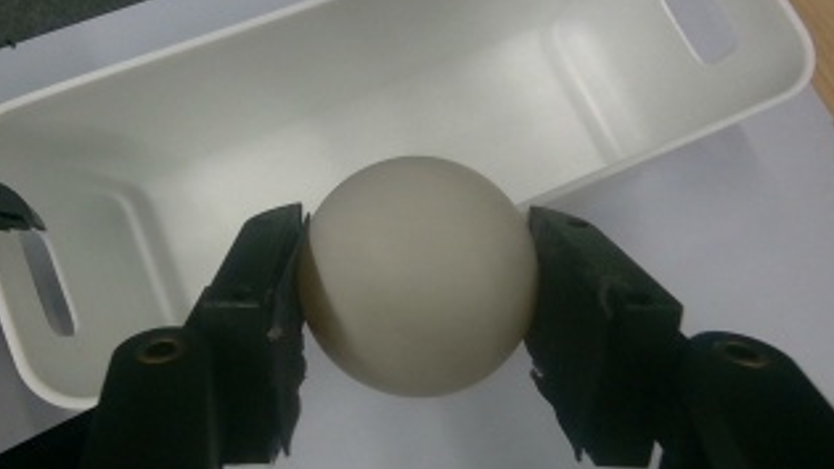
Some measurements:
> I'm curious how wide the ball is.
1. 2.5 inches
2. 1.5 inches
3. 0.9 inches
2. 1.5 inches
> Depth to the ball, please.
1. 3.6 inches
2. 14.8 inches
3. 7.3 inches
1. 3.6 inches
